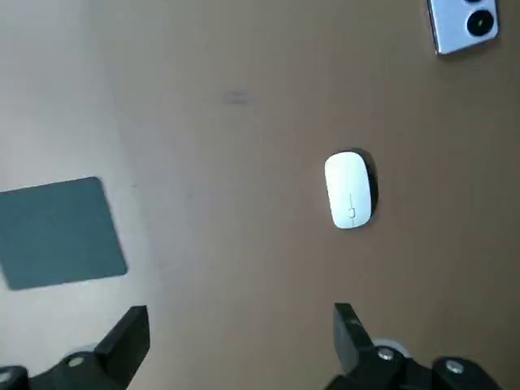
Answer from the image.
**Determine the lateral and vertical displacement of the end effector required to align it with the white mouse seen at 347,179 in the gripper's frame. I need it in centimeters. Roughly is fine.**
13cm right / 4cm up.

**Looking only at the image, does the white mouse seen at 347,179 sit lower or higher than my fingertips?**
Higher.

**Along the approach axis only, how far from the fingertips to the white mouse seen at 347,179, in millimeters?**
299mm.

